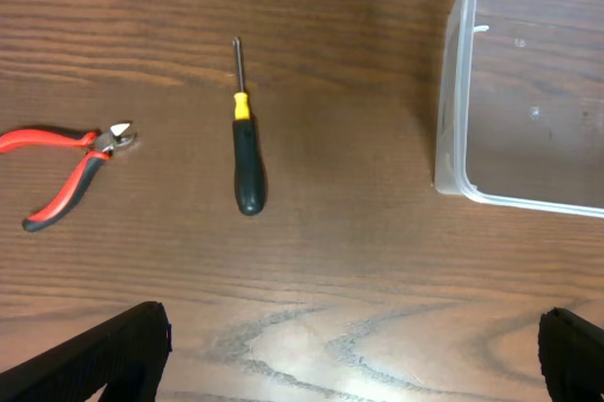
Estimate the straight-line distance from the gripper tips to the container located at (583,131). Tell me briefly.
Approximately 33 cm.

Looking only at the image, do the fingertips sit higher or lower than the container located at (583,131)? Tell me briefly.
In the image, the fingertips appear lower than the container located at (583,131).

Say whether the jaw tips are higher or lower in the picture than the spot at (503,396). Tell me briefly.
The jaw tips are higher in the picture.

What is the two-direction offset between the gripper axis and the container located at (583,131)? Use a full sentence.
It's 20 cm right and 3 cm down in the gripper's frame.

